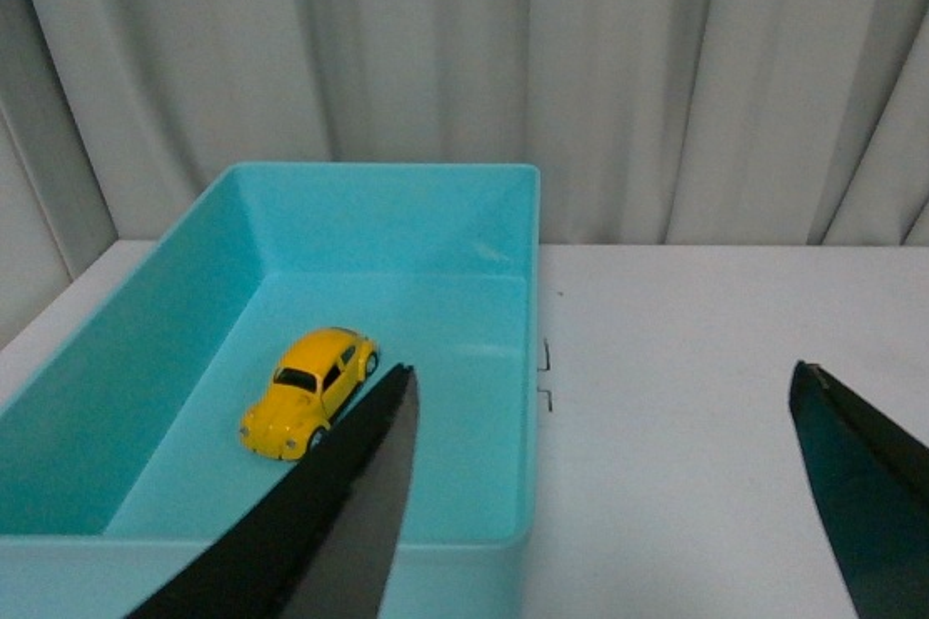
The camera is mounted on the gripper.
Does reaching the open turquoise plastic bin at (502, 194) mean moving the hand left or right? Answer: left
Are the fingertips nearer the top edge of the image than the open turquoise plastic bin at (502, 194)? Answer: no
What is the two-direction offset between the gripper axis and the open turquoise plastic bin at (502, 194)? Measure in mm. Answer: 32 left / 167 down
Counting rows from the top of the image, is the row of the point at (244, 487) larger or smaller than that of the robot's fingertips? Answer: larger
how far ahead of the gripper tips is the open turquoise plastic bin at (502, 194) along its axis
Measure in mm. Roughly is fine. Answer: 385
